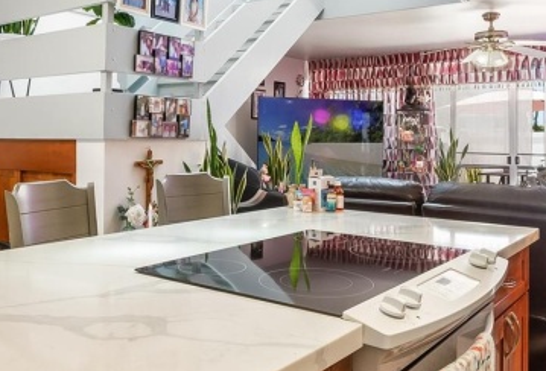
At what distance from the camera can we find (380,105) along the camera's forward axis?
706 centimetres

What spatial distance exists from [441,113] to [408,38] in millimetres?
1529

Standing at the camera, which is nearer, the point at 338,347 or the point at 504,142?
the point at 338,347

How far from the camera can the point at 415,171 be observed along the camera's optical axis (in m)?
7.52

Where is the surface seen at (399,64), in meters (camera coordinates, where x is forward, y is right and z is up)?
(7.66, 1.59, 1.56)

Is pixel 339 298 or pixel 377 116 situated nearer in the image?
pixel 339 298

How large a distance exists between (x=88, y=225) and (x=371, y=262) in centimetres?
120

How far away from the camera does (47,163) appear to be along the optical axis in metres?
3.89

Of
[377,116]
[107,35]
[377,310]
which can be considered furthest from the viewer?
[377,116]

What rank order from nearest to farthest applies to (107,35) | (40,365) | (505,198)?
(40,365) < (505,198) < (107,35)

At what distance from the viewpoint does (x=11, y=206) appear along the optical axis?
208cm

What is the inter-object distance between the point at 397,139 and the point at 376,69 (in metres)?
0.98

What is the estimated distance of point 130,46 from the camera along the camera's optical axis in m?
3.62

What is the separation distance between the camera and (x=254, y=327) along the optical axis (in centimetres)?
106

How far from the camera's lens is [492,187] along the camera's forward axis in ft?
9.06

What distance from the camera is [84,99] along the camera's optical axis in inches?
142

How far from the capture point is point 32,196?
2.11m

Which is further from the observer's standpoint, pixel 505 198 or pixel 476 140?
pixel 476 140

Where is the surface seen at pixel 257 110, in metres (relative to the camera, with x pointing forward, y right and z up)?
(6.60, -0.19, 0.85)

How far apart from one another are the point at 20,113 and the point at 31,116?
13 cm

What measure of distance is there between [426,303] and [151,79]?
132 inches

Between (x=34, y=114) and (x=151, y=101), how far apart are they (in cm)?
86

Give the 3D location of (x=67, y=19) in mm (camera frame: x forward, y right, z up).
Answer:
(4447, -1610, 1305)
